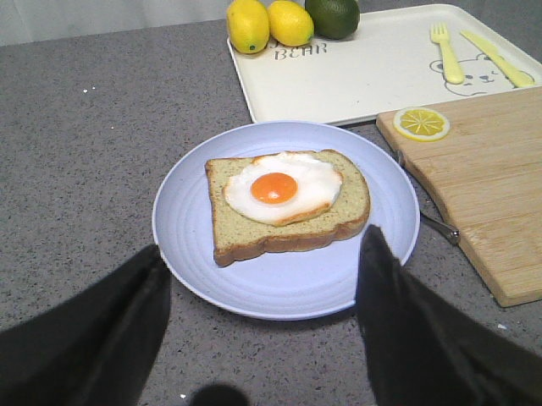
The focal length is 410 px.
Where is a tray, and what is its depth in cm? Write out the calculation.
Pixel: (373, 72)
Edge pixels: (243, 91), (505, 39)
Apparent size = sqrt((505 - 243)**2 + (91 - 39)**2) = 267 px
True size ~ 37.9 cm
Distance from the camera = focal length * true size / apparent size = 410 * 37.9 / 267 = 58.2 cm
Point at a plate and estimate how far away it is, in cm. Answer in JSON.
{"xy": [311, 283], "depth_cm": 33.3}
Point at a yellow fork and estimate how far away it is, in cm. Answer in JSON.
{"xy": [454, 75], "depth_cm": 53.4}
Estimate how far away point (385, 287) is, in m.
0.097
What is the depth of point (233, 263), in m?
0.348
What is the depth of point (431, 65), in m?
0.567
